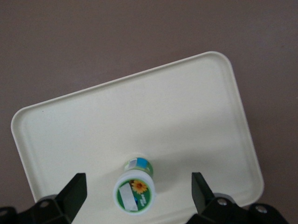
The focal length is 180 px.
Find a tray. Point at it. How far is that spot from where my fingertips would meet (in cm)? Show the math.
Where the fingertips would meet: pixel (139, 174), depth ≈ 15.5 cm
Tray: pixel (186, 116), depth ≈ 31.0 cm
Ahead = object depth − fingertip depth = 31.0 − 15.5 = 15.5 cm
Right of the fingertips ≈ 7.1 cm
Down from the fingertips ≈ -4.5 cm
Total distance = √(ahead² + right² + down²) = √(15.5² + 7.1² + (-4.5)²) = 17.6 cm
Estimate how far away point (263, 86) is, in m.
0.31
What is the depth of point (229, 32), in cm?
30.7
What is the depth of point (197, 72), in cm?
30.7
